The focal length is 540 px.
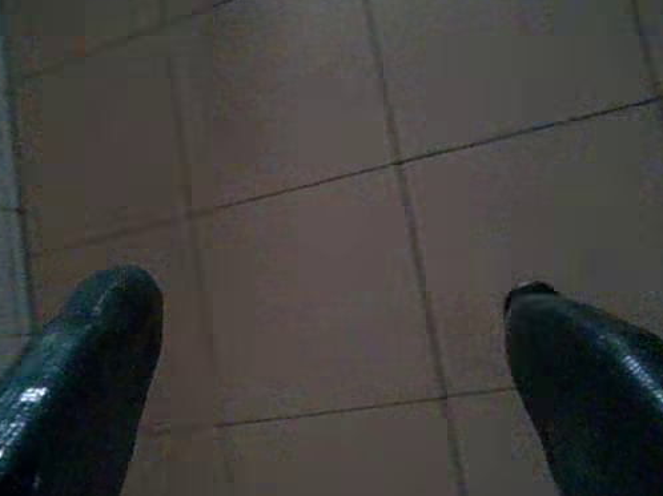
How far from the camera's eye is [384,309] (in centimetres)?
68.2

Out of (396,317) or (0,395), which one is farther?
(396,317)

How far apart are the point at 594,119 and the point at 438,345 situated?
314 millimetres

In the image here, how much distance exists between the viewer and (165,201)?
76.1 centimetres

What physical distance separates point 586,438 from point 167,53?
0.82 metres

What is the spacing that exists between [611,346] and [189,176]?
2.394 feet

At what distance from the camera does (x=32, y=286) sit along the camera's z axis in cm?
79.9

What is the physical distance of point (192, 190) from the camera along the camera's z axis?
75.3 cm

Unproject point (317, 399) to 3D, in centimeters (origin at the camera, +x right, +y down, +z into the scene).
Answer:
(-1.9, 19.5, 69.1)

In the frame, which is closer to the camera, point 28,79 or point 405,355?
point 405,355

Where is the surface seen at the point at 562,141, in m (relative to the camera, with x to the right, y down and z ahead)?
(0.264, -0.122, 0.641)

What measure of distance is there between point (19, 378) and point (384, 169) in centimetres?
64.9

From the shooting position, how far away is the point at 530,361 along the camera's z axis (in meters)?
0.09

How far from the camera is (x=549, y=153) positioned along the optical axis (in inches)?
25.34

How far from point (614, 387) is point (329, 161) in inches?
25.72

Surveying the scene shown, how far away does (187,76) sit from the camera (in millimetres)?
773

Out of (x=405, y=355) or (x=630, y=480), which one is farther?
(x=405, y=355)

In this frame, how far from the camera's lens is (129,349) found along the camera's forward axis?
0.08 metres

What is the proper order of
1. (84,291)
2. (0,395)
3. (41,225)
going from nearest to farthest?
1. (0,395)
2. (84,291)
3. (41,225)

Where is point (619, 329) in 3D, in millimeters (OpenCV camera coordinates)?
(40, 11, 77)

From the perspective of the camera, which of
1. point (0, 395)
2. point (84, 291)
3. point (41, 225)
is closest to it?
point (0, 395)

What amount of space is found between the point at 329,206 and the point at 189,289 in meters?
0.23

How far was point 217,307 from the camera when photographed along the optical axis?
28.98 inches
